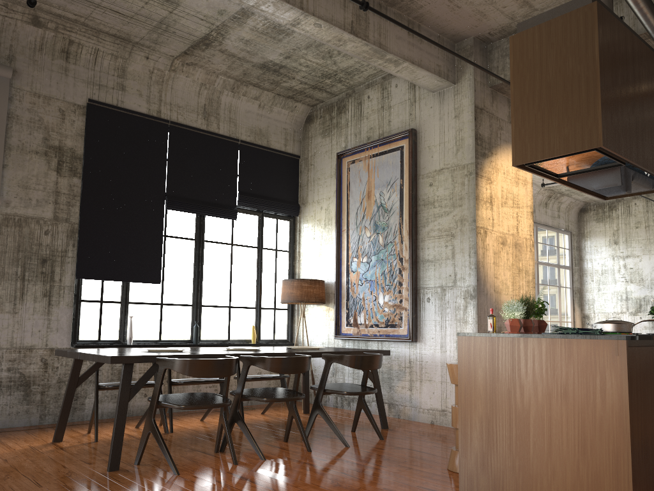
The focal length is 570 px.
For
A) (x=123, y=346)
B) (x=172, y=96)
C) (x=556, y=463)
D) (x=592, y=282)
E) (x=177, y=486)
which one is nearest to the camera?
(x=556, y=463)

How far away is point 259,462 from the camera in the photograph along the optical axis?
538 centimetres

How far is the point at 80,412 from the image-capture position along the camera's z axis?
24.7 ft

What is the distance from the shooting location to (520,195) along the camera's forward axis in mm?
8298

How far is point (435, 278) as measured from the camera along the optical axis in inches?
310

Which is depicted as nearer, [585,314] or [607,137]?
[607,137]

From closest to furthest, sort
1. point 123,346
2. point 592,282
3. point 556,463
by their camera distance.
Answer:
point 556,463, point 123,346, point 592,282

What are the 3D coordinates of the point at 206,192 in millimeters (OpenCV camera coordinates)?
(-1926, -1135, 9056)

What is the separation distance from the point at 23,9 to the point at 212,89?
2.84 m

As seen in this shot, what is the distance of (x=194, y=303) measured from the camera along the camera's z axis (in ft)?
29.0

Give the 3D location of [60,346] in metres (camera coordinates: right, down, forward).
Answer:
(-3.49, 1.09, 7.42)

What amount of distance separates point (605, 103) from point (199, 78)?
6.68 meters

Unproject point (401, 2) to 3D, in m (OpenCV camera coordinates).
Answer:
(0.92, -3.22, 6.98)

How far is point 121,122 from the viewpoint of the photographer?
821 cm

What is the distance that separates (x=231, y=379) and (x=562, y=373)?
20.6 feet

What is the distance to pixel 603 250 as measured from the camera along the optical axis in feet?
56.2

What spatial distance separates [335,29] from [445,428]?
5.13 meters

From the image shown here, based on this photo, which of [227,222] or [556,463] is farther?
[227,222]

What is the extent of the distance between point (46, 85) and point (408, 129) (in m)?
5.02

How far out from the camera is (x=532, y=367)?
12.9 feet

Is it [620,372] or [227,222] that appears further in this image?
[227,222]

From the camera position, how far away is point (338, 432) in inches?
245

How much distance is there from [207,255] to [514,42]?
6021 mm
